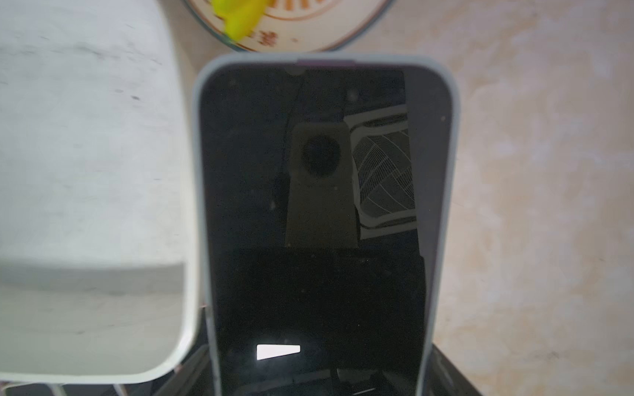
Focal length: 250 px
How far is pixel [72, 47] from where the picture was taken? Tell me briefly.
The camera is 8.8 inches from pixel [72, 47].
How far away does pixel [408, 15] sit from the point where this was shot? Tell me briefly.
Estimated at 8.0 inches.
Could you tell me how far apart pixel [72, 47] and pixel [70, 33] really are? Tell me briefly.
0.5 inches or so.
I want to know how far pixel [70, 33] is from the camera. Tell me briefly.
Approximately 8.5 inches.
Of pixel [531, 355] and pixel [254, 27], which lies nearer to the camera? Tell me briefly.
Pixel [254, 27] is closer to the camera.
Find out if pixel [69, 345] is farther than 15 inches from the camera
No.
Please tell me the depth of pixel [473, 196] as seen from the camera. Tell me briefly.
8.8 inches or so.
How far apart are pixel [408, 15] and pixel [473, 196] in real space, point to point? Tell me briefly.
Straight line: 6.0 inches.
